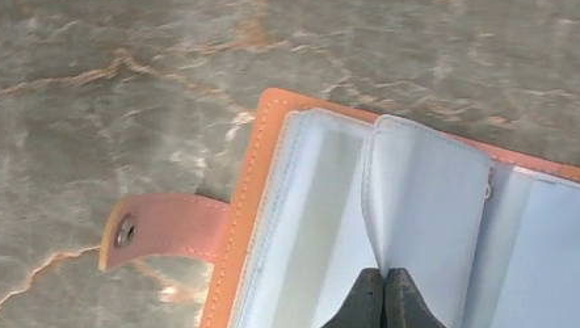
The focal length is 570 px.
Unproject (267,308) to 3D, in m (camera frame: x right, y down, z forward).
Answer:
(-0.007, 0.048, 0.187)

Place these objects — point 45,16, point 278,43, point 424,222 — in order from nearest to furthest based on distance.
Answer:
point 424,222 → point 278,43 → point 45,16

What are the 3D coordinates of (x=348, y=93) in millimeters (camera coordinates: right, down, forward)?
(20, -23, 191)

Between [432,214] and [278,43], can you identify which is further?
[278,43]

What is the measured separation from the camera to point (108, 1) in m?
0.213

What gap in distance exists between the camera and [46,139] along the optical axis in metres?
0.216

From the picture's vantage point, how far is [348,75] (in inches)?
7.51

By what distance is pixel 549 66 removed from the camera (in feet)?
0.573

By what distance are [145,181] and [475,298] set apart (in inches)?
4.67

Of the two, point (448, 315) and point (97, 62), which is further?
point (97, 62)

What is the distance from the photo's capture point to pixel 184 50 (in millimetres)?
205

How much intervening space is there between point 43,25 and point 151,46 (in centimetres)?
4.0

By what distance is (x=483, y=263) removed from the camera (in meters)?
0.168

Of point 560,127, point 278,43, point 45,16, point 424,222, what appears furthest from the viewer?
point 45,16

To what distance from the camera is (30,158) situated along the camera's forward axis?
0.217 meters

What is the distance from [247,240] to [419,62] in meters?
0.082

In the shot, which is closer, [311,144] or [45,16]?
[311,144]

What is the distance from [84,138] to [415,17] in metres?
0.121

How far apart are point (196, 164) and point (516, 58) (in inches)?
4.43

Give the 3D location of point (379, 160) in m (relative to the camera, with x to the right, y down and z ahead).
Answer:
(0.024, -0.001, 0.148)

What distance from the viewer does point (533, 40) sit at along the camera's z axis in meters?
0.176

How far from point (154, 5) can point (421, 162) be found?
4.41 inches

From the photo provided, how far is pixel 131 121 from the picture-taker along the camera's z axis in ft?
0.685
